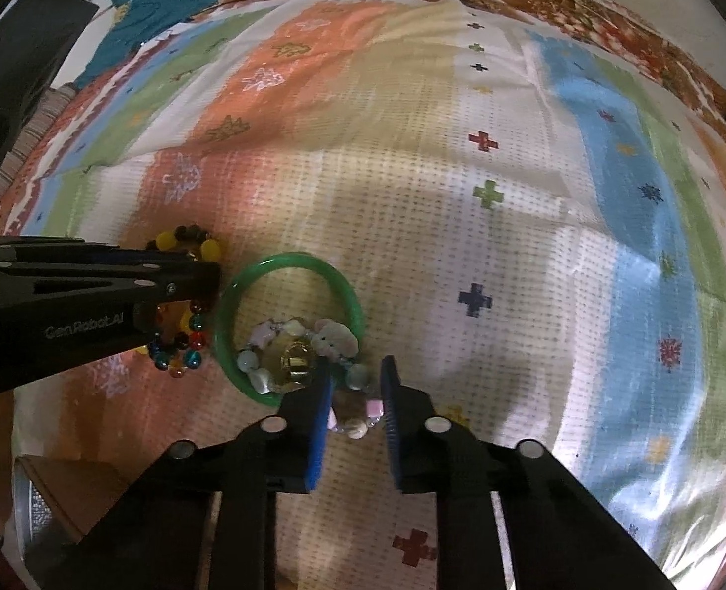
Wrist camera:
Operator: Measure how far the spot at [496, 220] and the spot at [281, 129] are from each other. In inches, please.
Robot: My estimate is 6.0 inches.
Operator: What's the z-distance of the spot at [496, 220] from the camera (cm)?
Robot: About 14.2 centimeters.
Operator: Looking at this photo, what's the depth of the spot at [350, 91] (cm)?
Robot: Maybe 19.7 centimeters.
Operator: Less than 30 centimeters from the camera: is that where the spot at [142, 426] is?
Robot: yes
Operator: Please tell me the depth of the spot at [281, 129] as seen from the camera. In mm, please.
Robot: The camera is 184 millimeters from the spot at [281, 129].
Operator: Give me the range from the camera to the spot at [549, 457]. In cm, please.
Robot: Its depth is about 6.1 centimeters.
